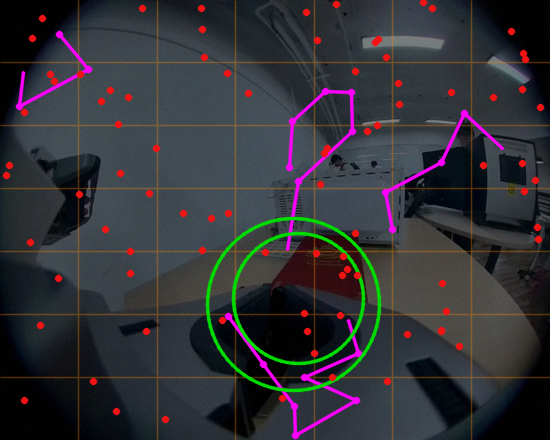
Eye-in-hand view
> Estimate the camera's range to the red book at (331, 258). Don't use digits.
Twelve inches
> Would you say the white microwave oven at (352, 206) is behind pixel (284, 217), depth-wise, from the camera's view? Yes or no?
No
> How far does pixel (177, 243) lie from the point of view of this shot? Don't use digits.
Twenty-two inches
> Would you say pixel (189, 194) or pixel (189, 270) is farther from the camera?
Pixel (189, 194)
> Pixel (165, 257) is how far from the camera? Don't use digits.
Twenty inches
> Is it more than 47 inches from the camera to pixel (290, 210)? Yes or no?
No
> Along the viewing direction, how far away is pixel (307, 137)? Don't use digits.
Eighty-eight inches
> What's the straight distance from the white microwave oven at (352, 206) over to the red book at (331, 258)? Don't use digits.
Seven inches
